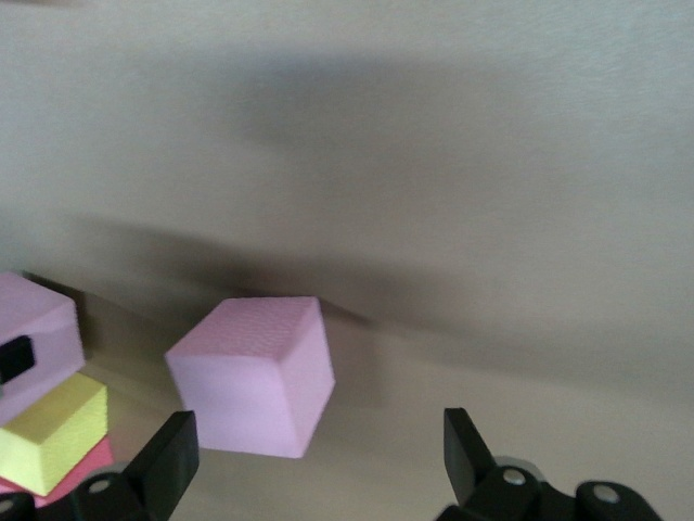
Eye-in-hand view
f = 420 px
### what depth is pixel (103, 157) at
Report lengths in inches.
about 9.3 in

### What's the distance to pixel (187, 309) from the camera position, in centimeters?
about 26.9 cm

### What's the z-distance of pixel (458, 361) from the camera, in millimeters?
about 231 mm

